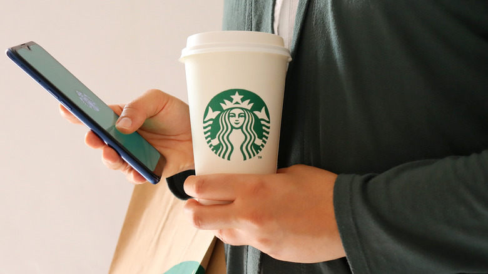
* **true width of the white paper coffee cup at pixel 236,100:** 76 millimetres
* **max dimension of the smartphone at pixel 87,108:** 168 millimetres
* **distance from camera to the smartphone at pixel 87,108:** 427 millimetres
